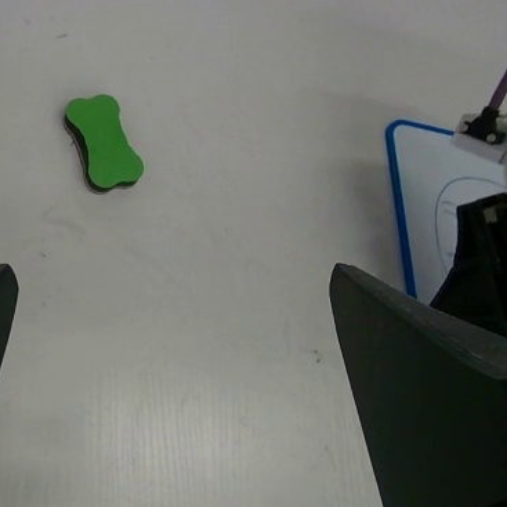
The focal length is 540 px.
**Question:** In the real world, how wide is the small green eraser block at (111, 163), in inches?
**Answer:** 1.4

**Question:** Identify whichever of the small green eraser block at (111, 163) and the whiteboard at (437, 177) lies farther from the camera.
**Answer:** whiteboard

